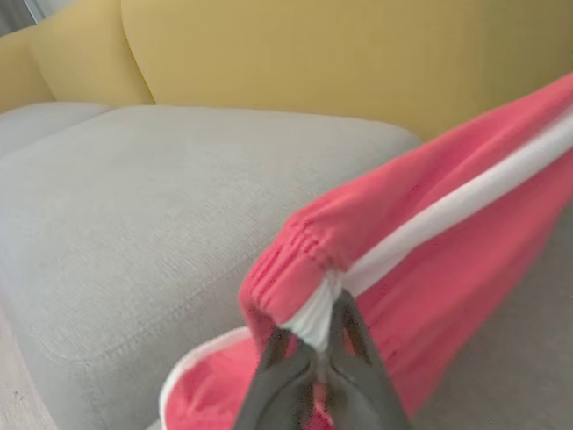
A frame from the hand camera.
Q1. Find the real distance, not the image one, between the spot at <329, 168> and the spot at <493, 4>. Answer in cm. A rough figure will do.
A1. 29

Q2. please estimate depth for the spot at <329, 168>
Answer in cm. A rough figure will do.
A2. 54

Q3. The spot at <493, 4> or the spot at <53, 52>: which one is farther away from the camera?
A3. spot at <53, 52>

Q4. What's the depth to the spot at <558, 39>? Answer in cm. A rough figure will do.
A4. 63

